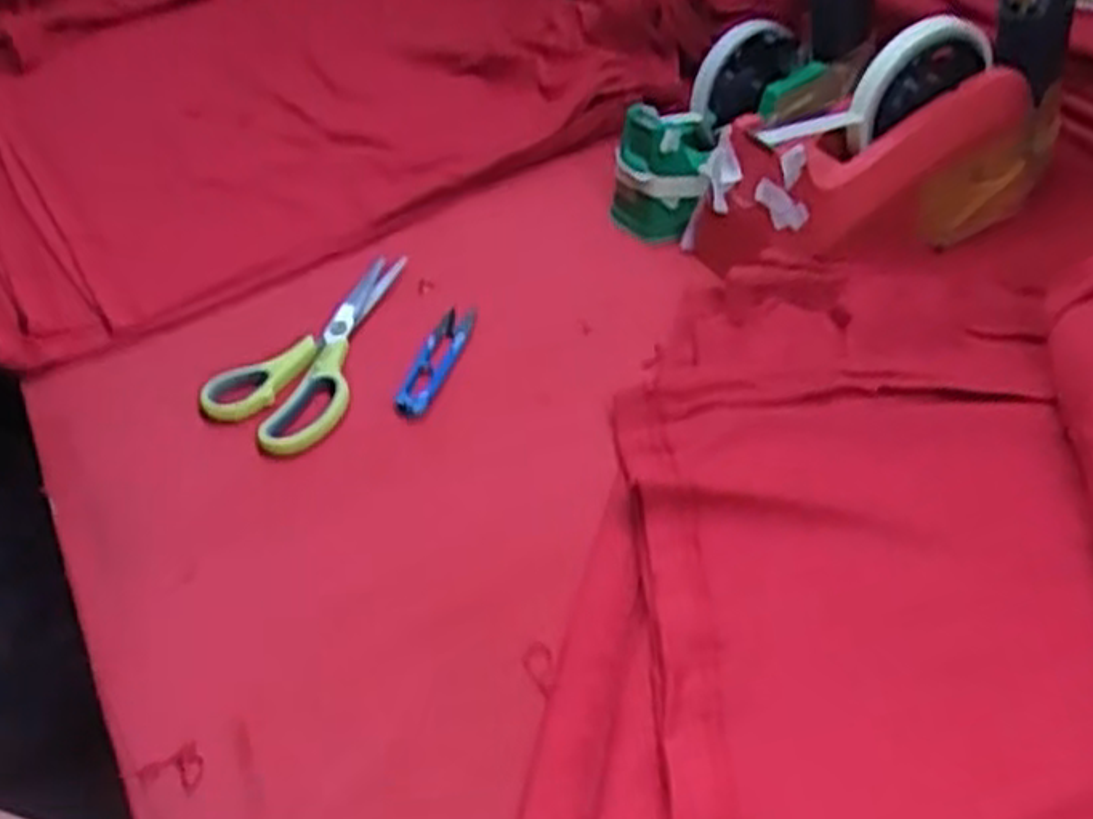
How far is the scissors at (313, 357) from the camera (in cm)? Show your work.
Edge pixels: (198, 410), (405, 261)
Real span across the line of sight ≈ 15.1 cm
Apparent span = √((405 − 198)² + (410 − 261)²) = 255 px
Focal length ≈ 1140 px
Distance = focal length × real span ÷ apparent span = 1140 × 15.1 ÷ 255 = 67.5 cm
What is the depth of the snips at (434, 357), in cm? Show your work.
Edge pixels: (468, 309), (408, 419)
Real span across the line of sight ≈ 7.3 cm
Apparent span = √((468 − 408)² + (419 − 309)²) = 125 px
Distance = focal length × real span ÷ apparent span = 1140 × 7.3 ÷ 125 = 66.6 cm
